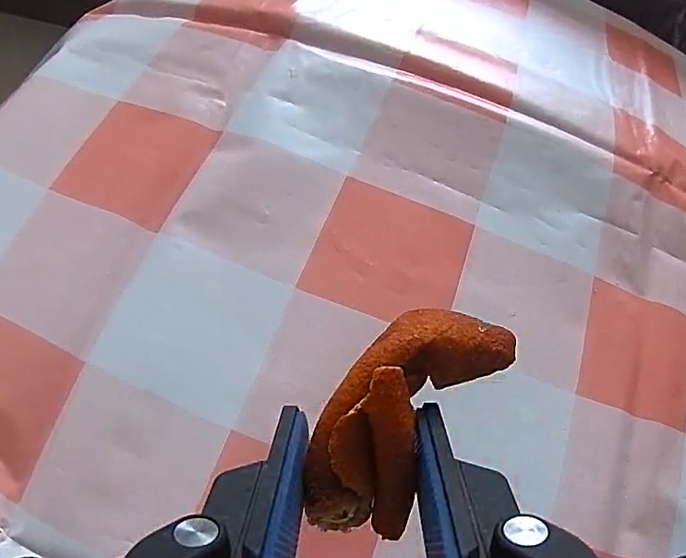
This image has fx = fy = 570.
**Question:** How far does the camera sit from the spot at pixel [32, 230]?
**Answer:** roughly 201 mm

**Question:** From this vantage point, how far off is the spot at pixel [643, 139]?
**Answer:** roughly 266 mm

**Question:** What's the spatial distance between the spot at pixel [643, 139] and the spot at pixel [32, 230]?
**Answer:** roughly 294 mm

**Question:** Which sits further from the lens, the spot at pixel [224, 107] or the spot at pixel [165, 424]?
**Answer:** the spot at pixel [224, 107]

